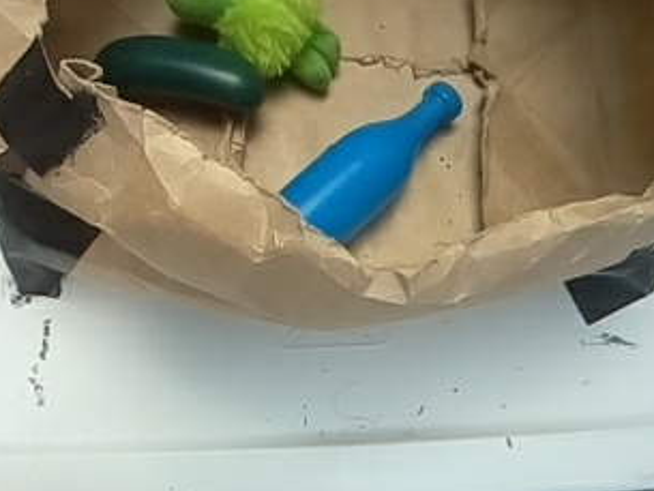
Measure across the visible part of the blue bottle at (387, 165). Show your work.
True size ≈ 2.9 cm
Opposite edges: (357, 130), (405, 185)
Size in pixels = √((405 - 357)² + (185 - 130)²) = 73 px
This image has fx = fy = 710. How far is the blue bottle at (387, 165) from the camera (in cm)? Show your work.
Depth = focal length × true size / size in pixels = 710 × 2.9 / 73 = 28.2 cm
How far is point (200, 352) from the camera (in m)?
0.288
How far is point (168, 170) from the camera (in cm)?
17.4
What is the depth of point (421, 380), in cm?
28.4
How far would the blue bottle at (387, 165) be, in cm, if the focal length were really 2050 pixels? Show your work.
Depth = focal length × true size / size in pixels = 2050 × 2.9 / 73 = 81.4 cm
